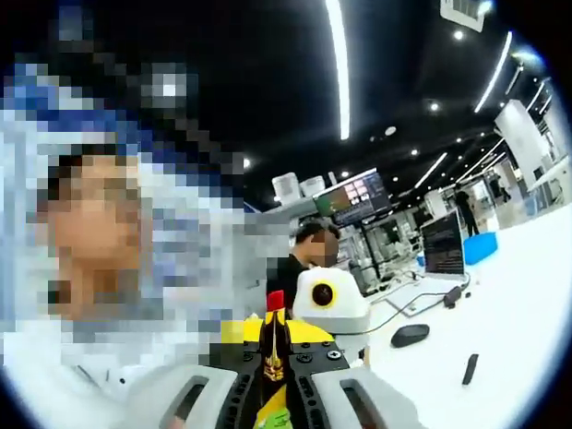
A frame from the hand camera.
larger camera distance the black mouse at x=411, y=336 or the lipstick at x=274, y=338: black mouse
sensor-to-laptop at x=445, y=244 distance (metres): 0.551
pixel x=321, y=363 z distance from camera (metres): 0.064
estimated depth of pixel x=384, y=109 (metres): 2.504
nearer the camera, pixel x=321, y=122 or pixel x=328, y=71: pixel x=328, y=71
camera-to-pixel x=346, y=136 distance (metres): 2.704
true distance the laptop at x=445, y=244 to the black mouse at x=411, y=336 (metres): 0.438
